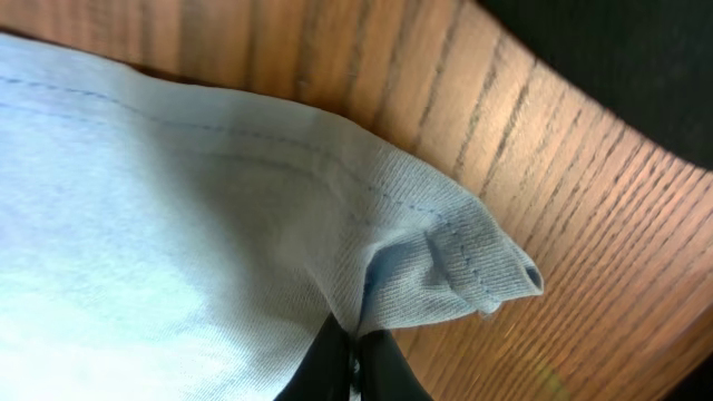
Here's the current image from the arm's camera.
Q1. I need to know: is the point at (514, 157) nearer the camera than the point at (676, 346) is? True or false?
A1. True

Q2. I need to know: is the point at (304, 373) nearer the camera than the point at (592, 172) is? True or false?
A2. True

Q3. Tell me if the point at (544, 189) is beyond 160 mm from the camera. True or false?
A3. False

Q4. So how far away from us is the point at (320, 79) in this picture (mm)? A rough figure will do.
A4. Approximately 81 mm

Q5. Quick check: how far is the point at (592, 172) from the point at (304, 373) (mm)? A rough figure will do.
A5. Approximately 89 mm

